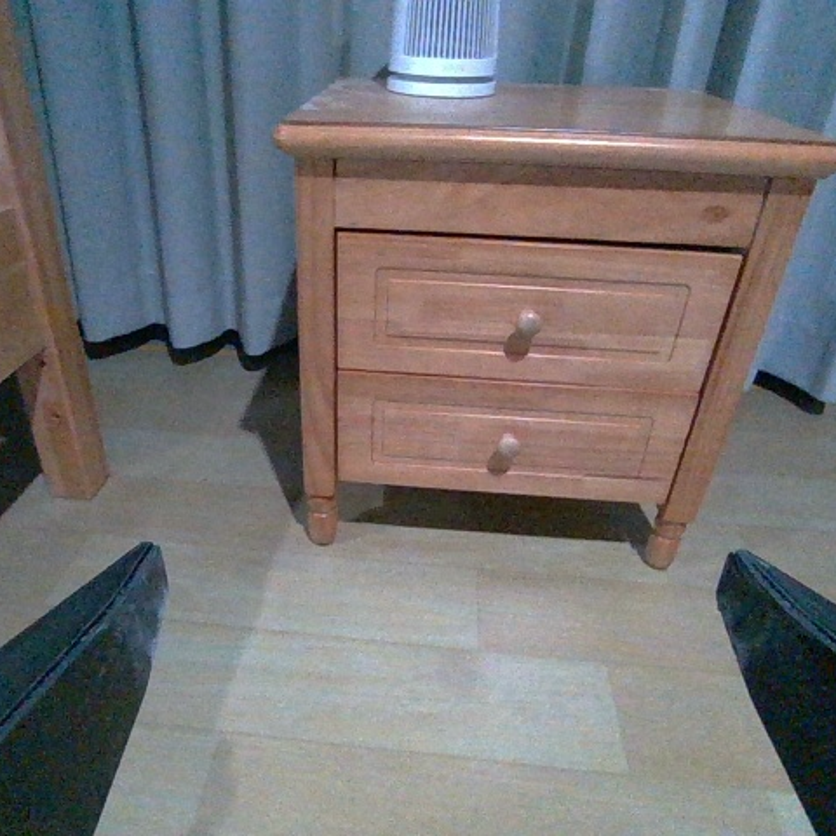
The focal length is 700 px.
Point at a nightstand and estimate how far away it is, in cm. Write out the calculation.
Location: (542, 269)
Edges: (298, 302), (760, 335)
Size in the image = sqrt((760 - 298)**2 + (335 - 302)**2) = 463 px
Actual size ~ 43.0 cm
Depth = focal length * actual size / size in the image = 700 * 43.0 / 463 = 65.0 cm
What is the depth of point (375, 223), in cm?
61.1
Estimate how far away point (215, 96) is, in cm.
99.0
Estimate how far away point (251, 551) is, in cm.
83.5
